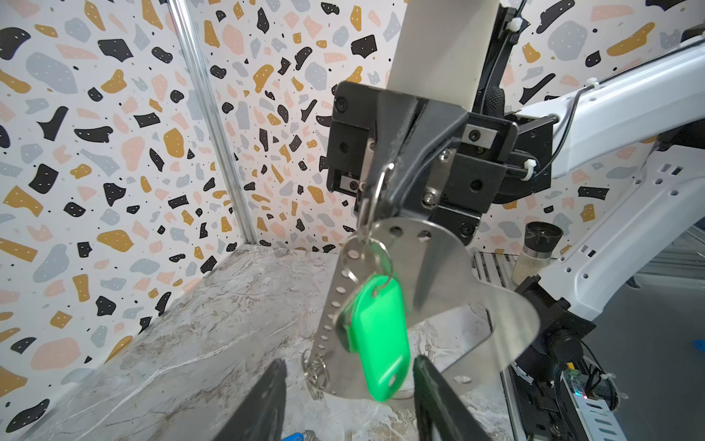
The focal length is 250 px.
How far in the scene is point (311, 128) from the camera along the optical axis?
2.160 feet

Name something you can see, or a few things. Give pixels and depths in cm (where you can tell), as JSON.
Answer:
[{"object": "blue tag", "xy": [293, 436]}, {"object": "small black-capped jar", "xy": [534, 252], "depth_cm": 51.5}, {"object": "flat grey keyring", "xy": [317, 373]}, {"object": "small metal ring", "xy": [377, 191]}, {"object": "green tag", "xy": [377, 336]}]

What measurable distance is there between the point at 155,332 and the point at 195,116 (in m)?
0.518

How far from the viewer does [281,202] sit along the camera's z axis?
0.791 meters

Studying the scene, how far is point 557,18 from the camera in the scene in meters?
0.444

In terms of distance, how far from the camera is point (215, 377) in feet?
1.445

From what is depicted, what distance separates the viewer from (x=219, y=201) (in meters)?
0.763

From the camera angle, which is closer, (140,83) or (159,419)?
(159,419)

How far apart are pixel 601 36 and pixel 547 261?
1.289 ft

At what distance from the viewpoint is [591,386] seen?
37.6cm

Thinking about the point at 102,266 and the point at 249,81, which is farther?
the point at 249,81

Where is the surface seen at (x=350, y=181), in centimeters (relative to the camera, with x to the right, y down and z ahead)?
(0.2, -3.1, 16.2)

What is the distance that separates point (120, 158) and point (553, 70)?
2.917 ft

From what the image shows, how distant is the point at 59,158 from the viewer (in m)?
0.434

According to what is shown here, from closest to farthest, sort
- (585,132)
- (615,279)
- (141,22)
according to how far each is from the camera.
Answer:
(585,132), (615,279), (141,22)

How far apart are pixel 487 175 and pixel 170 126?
73.7 cm

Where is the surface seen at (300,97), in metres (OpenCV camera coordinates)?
(-0.121, -0.323, 0.630)

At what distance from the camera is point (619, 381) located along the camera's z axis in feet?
1.245
